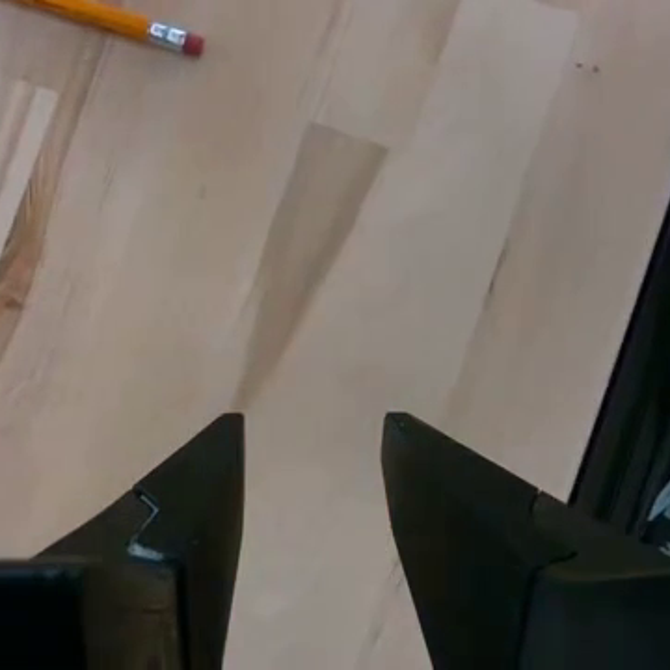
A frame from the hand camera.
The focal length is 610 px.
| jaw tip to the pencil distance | 18.4 cm. |
